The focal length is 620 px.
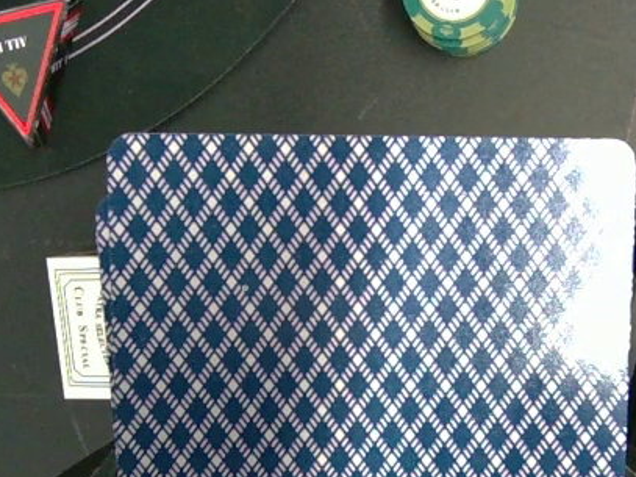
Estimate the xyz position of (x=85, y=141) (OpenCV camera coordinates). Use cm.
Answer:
(-10.5, -4.4, 28.6)

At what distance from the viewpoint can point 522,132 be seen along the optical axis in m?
0.245

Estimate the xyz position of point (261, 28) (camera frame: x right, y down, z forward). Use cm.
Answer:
(-2.3, -8.8, 26.2)

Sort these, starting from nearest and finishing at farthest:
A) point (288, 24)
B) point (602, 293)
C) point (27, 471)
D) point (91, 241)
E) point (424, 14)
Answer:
point (602, 293) < point (424, 14) < point (288, 24) < point (91, 241) < point (27, 471)

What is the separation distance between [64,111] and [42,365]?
12.2cm

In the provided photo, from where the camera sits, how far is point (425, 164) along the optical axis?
0.072 m

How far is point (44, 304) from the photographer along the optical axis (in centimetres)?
30.3

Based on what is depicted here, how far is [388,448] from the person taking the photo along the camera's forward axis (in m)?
0.073

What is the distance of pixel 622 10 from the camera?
231mm

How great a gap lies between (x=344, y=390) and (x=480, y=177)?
3.0 cm

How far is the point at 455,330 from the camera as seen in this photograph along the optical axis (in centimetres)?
7.2

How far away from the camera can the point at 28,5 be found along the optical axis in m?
0.271

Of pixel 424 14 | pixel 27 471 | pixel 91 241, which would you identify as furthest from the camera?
pixel 27 471

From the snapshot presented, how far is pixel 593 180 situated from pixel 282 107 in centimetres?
20.6

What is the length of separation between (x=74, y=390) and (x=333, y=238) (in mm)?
247

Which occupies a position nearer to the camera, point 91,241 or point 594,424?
point 594,424

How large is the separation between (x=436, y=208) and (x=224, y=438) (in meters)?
0.038

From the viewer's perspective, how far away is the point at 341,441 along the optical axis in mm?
73

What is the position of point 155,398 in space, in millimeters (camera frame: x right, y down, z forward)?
(-20, 19, 76)

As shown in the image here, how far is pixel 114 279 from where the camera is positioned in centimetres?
7.6

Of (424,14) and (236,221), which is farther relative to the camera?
(424,14)

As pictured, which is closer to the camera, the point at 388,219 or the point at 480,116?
the point at 388,219
